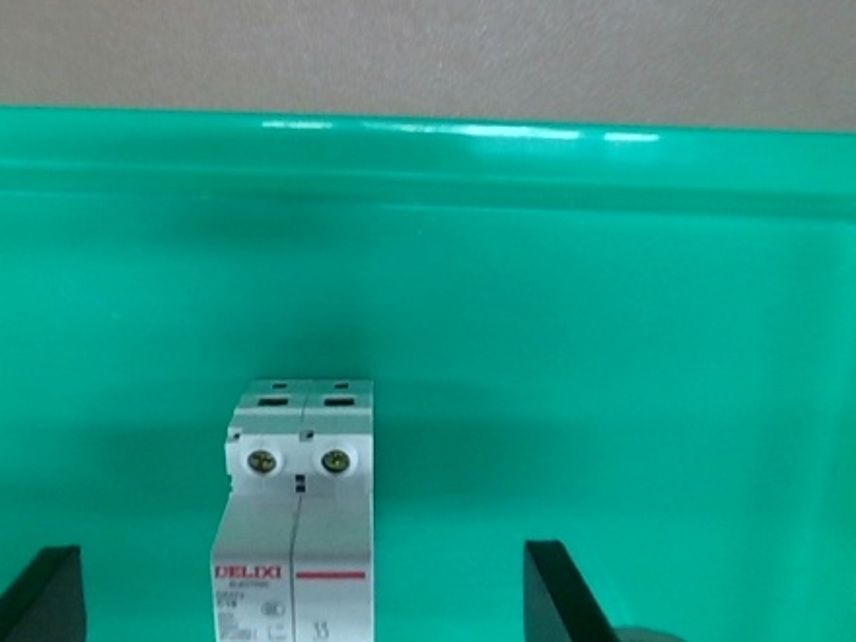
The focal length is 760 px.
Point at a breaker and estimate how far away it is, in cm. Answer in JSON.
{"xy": [298, 572], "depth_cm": 16.2}
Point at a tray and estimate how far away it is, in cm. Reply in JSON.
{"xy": [740, 320], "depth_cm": 21.3}
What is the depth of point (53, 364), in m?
0.222
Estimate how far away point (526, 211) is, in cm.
20.8
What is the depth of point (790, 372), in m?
0.217
